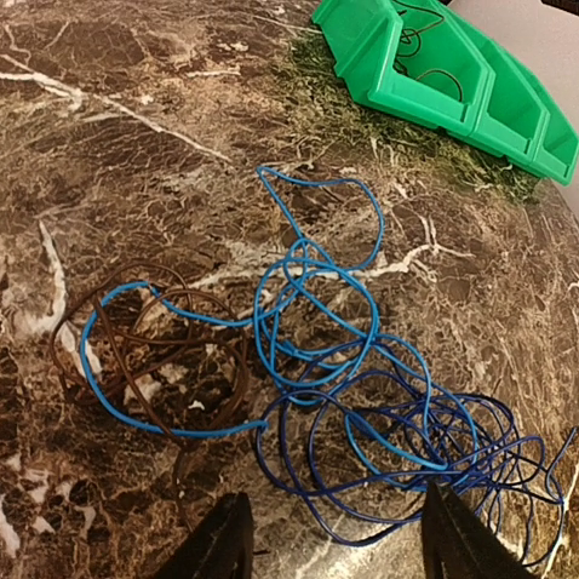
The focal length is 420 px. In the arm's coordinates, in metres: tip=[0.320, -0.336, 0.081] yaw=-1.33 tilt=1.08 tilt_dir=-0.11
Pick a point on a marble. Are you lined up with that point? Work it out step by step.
Marble: at (116, 121)
Where the gripper would land if lowered vertically: (243, 512)
Offset right in the picture ~ -0.093 m
Offset up in the picture ~ 0.170 m
Picture right, in the arm's axes = (cos(yaw), sin(yaw)) = (cos(-1.33), sin(-1.33)) = (0.238, -0.971)
Picture up, in the arm's axes = (-sin(yaw), cos(yaw)) = (0.971, 0.238)
Move = offset right * picture right + offset up * picture up = -0.093 * (0.238, -0.971) + 0.170 * (0.971, 0.238) = (0.143, 0.131) m
New position = tip + move = (0.320, -0.336) + (0.143, 0.131) = (0.463, -0.205) m
Length of the move = sqrt(0.143**2 + 0.131**2) = 0.194 m
Lined up (within 0.02 m)? 0.194 >= 0.02, so no
